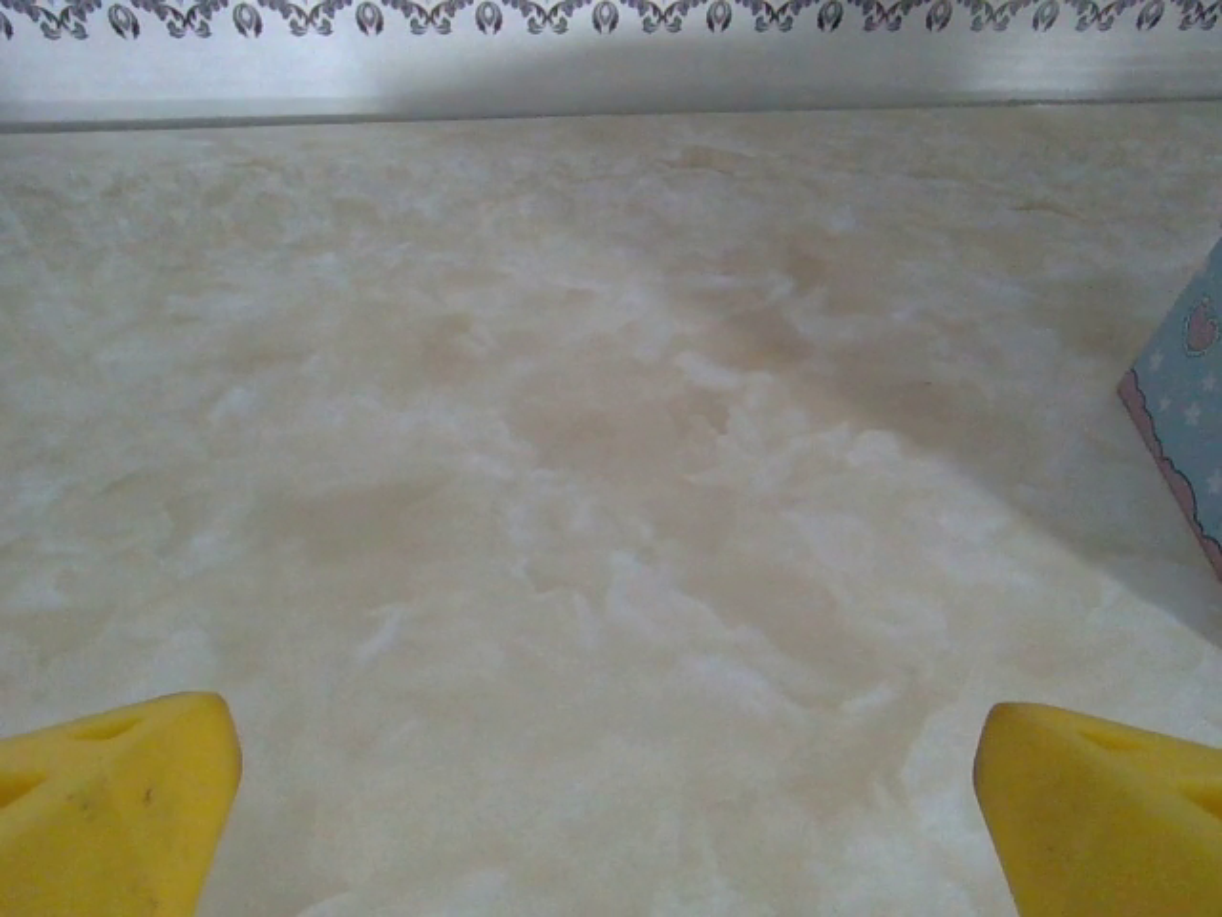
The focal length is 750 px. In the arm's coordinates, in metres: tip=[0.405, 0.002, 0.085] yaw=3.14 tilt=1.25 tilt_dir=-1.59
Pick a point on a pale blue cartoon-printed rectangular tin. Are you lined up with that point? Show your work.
Pale blue cartoon-printed rectangular tin: pixel (1173, 383)
Going straight down, the gripper lands at: (586, 910)
Error right in the picture ~ 0.175 m
Error up in the picture ~ 0.136 m
Picture right, in the arm's axes = (cos(yaw), sin(yaw)) = (cos(3.14), sin(3.14)) = (-1.000, 0.002)
Picture up, in the arm's axes = (-sin(yaw), cos(yaw)) = (-0.002, -1.000)
Move = error right * picture right + error up * picture up = 0.175 * (-1.000, 0.002) + 0.136 * (-0.002, -1.000) = (-0.175, -0.136) m
Target = tip + move = (0.405, 0.002) + (-0.175, -0.136) = (0.230, -0.134) m
Length of the move = sqrt((-0.175)**2 + (-0.136)**2) = 0.222 m
Lined up (within 0.02 m)? 0.222 >= 0.02, so no
